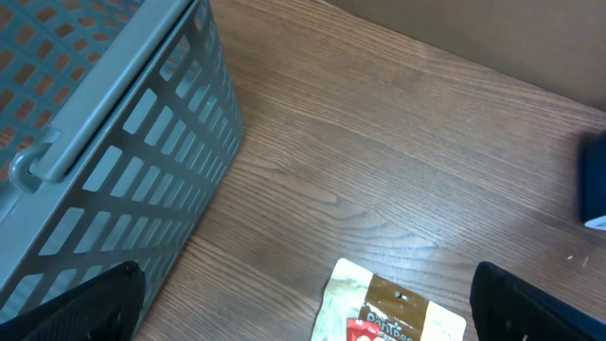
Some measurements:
Input: Should the arm shift up or down, in the image from its camera, to be aimed at the brown snack pouch?
Output: down
Input: How far the fingers are from the grey basket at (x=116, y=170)?
Output: 145 millimeters
Input: How far away along the pointing direction is the brown snack pouch from the gripper fingertips?
Output: 177 millimeters
Input: How far to the left or right of where the gripper is pointing is the brown snack pouch?
Output: right 67 millimeters
